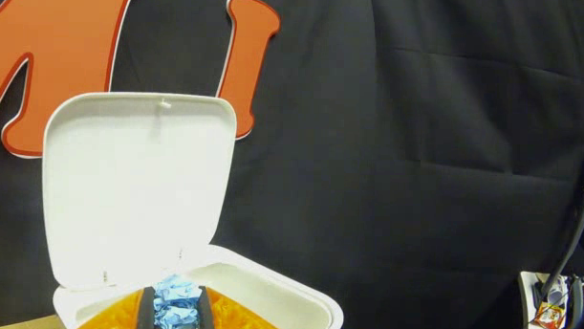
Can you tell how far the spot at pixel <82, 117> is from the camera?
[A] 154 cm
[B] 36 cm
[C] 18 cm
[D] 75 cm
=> [C]
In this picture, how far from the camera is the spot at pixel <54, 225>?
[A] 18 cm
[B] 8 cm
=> [A]
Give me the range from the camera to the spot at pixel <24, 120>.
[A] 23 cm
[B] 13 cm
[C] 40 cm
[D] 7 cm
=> [A]
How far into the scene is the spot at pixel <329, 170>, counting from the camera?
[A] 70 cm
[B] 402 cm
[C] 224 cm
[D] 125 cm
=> [A]
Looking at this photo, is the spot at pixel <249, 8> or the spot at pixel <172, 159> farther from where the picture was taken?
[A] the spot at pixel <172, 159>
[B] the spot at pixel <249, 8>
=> [B]
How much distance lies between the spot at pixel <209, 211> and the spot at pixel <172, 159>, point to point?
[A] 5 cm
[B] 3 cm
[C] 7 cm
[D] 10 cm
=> [D]
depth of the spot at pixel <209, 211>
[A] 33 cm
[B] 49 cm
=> [A]
